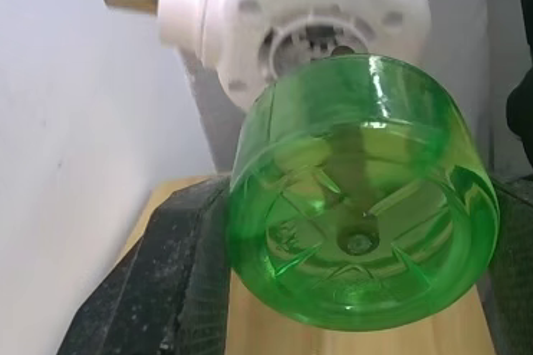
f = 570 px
How wide does the green liquid bottle located at (362, 223) measure, in m? A rough figure will do. Just the number.
0.04
